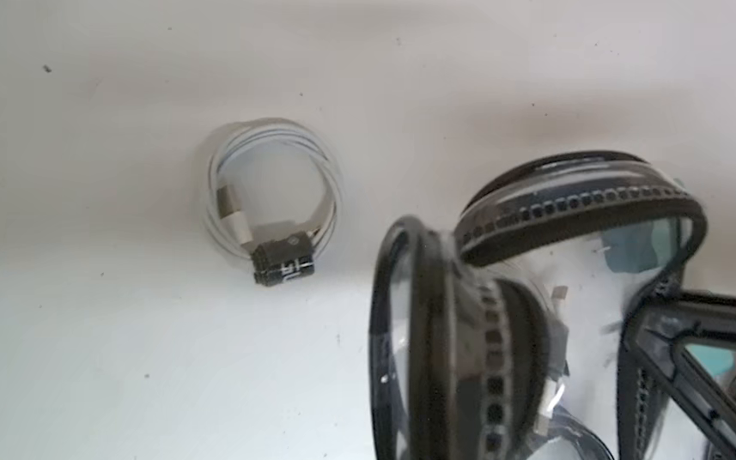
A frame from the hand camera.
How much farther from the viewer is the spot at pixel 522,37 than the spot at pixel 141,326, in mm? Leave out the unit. 45
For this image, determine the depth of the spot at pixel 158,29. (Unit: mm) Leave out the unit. 264
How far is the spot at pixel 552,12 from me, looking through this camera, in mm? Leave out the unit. 308
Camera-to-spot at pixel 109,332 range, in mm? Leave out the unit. 254
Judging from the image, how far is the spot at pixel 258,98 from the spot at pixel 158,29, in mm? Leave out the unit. 51
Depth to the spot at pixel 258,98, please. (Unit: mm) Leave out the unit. 272
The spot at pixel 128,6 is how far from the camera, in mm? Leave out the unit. 263
